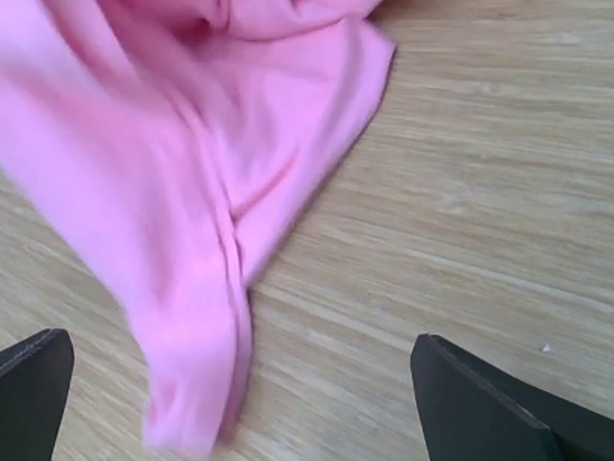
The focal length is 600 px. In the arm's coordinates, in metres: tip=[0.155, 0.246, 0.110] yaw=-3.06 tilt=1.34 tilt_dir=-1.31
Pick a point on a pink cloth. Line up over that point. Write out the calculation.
Pink cloth: pixel (166, 75)
Spot straight below the gripper: (395, 410)
Gap right in the image ≈ -0.086 m
Gap up in the image ≈ 0.171 m
Image right, in the arm's axes = (cos(yaw), sin(yaw)) = (cos(-3.06), sin(-3.06)) = (-0.997, -0.082)
Image up, in the arm's axes = (-sin(yaw), cos(yaw)) = (0.082, -0.997)
Move = gap right · image right + gap up · image up = -0.086 · (-0.997, -0.082) + 0.171 · (0.082, -0.997) = (0.100, -0.163) m
Target = tip + move = (0.155, 0.246) + (0.100, -0.163) = (0.255, 0.083) m
Length of the move = √(0.100² + (-0.163)²) = 0.191 m
Lined up already (within 0.02 m)? 0.191 ≥ 0.02, so no
